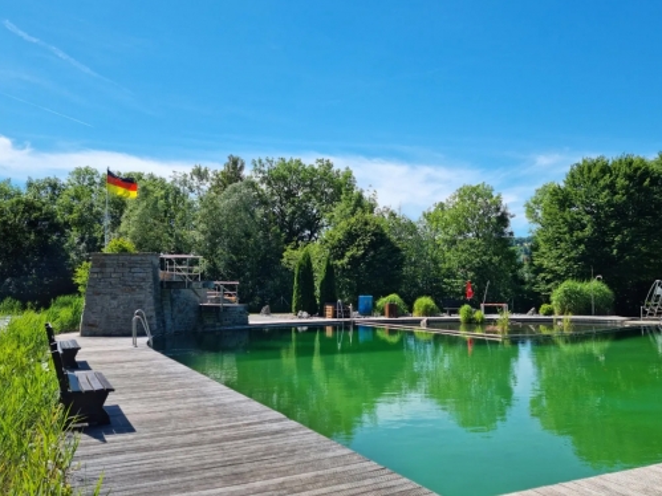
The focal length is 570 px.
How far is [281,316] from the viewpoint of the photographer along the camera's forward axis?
21741mm

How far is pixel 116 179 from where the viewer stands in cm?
1698

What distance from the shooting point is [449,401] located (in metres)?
7.27

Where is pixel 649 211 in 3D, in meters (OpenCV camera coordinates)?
(12.98, -1.49, 22.64)

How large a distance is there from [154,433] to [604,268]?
22.2m

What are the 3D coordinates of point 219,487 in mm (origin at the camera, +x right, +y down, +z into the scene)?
(-616, 1330, 3224)

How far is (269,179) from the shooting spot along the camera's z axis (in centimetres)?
3157

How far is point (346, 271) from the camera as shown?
76.0 feet

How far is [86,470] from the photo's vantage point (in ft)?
11.6

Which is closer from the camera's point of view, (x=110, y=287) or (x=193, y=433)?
(x=193, y=433)

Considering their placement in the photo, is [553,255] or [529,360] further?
[553,255]

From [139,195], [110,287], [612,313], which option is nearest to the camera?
[110,287]

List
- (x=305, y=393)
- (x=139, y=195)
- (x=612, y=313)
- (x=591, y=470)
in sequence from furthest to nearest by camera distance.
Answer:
(x=139, y=195)
(x=612, y=313)
(x=305, y=393)
(x=591, y=470)

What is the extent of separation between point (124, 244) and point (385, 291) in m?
11.4

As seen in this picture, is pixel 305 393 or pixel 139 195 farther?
pixel 139 195

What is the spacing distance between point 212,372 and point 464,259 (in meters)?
17.4

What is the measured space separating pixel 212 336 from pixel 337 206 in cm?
1425

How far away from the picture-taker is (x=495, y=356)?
11.3m

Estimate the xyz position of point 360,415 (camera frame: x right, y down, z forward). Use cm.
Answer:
(34, 193, 656)

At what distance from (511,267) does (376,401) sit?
66.4 ft

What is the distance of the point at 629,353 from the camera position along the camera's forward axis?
459 inches

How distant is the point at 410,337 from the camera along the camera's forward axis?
15.4m

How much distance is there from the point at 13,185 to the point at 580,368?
35.3m
